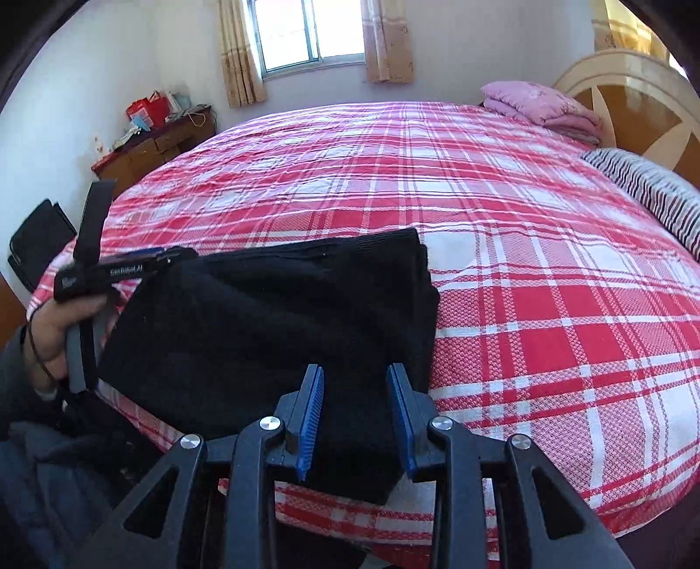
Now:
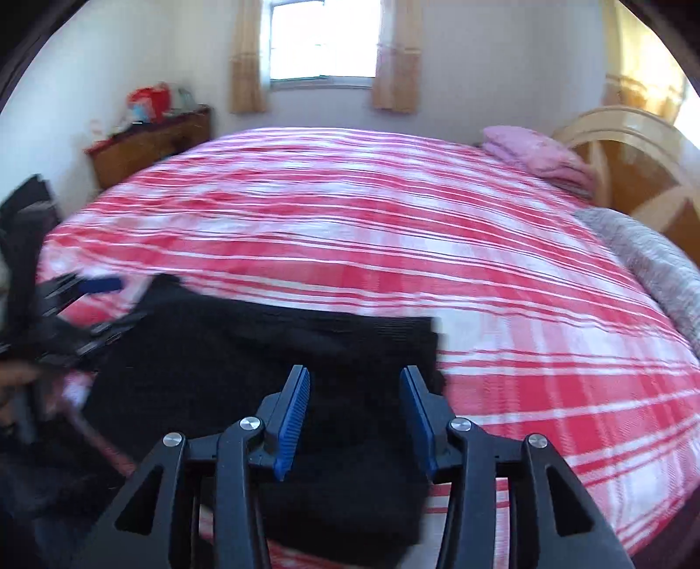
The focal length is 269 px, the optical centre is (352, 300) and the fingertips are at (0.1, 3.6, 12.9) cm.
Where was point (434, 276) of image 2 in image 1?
[429, 209]
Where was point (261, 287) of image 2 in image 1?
[264, 240]
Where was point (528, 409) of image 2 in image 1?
[530, 318]
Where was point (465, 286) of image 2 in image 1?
[460, 214]
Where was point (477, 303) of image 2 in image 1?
[471, 226]
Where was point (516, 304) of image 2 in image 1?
[514, 225]
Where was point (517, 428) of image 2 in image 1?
[518, 337]
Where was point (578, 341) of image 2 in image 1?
[585, 256]
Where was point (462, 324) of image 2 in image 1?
[455, 245]
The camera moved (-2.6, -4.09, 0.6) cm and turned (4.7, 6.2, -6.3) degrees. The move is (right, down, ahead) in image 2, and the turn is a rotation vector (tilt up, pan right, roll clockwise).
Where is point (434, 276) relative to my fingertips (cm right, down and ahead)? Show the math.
In image 1: (429, 209)
Lens distortion: too large to triangulate
Depth by eye: about 27.3 cm
Right of the camera: about 8.6 cm
Down from the camera: about -2.5 cm
From the fingertips = (right, down, depth) - fingertips = (8.6, -2.5, 27.3) - (0.1, 3.6, 12.9) = (8.5, -6.1, 14.4) cm
Would closing now pinch that exact spot? no
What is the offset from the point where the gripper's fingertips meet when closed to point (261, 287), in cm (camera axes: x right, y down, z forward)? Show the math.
In image 1: (264, 240)
Lens distortion: too large to triangulate
Depth by eye: about 26.2 cm
Right of the camera: about -9.2 cm
Down from the camera: about -1.4 cm
From the fingertips = (right, down, depth) - fingertips = (-9.2, -1.4, 26.2) - (0.1, 3.6, 12.9) = (-9.3, -5.0, 13.3) cm
Would closing now pinch that exact spot? no
